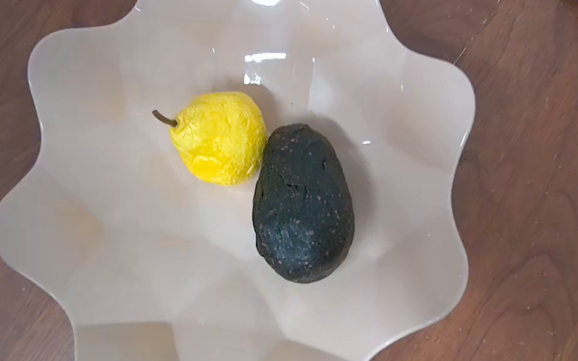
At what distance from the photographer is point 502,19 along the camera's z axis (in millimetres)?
307

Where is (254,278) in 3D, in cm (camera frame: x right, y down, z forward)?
(-2.2, 5.9, 26.7)

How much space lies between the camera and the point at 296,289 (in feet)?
0.844

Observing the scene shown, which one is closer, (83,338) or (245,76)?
(83,338)

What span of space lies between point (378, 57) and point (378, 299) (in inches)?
5.17

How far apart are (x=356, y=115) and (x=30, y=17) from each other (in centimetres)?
26.0

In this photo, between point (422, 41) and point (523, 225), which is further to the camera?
point (422, 41)

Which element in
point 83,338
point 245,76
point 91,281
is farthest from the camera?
point 245,76

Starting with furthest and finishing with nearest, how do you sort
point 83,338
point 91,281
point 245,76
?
point 245,76
point 91,281
point 83,338

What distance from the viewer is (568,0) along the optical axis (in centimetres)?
30.7

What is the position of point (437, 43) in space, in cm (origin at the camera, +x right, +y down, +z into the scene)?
(10.5, -9.0, 30.6)

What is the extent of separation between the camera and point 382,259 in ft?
0.805

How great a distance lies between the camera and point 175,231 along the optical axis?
0.908 feet

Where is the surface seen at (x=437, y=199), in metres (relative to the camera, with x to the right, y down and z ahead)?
(0.081, 0.010, 0.229)

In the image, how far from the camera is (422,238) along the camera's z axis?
229mm

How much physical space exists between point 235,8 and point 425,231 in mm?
172

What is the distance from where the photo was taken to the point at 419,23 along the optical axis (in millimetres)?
311

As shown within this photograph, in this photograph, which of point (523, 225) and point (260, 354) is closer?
point (260, 354)

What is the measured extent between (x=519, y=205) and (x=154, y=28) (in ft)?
0.835

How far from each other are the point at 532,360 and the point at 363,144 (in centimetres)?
16.3

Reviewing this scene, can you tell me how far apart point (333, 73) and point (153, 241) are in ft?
0.498

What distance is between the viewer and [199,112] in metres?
0.244

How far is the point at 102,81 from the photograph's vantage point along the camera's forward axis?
27.4 cm
